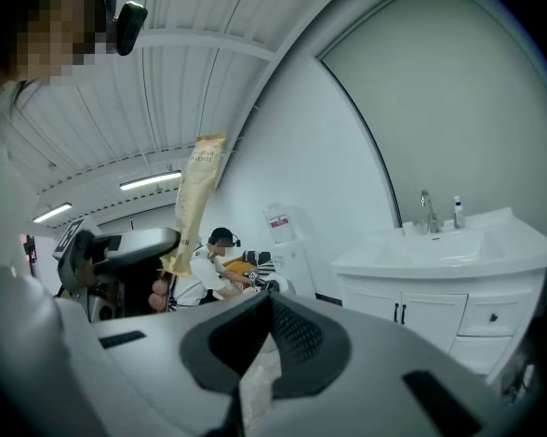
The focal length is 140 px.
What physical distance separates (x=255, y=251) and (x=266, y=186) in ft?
4.360

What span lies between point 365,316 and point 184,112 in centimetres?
236.2

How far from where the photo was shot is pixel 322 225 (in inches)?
50.78

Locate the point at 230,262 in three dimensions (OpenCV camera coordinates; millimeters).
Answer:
(-922, 933, 2843)

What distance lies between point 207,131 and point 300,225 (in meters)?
2.031

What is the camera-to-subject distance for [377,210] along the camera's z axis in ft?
2.805

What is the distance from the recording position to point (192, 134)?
73.67 inches

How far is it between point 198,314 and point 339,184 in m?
1.203

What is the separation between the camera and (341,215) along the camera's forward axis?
1.099 m

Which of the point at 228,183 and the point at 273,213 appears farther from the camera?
the point at 228,183

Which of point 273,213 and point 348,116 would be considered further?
point 273,213

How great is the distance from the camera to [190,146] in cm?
210.3

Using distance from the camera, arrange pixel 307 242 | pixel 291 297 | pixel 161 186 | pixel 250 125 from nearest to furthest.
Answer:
pixel 291 297, pixel 307 242, pixel 250 125, pixel 161 186

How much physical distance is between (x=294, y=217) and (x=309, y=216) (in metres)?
0.224

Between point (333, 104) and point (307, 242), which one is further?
point (307, 242)

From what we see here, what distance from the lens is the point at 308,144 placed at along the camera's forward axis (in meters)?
1.220

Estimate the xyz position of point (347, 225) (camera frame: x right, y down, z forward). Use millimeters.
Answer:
(606, 54, 1072)

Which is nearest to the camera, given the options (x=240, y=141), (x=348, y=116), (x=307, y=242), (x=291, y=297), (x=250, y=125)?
(x=291, y=297)

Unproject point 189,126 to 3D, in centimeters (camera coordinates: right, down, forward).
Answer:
(-124.0, -135.7, 171.1)

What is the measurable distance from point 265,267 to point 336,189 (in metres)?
1.287

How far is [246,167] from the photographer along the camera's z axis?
2317mm

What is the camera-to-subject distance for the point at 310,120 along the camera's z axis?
1.132 metres

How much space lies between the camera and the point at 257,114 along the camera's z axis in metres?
1.749
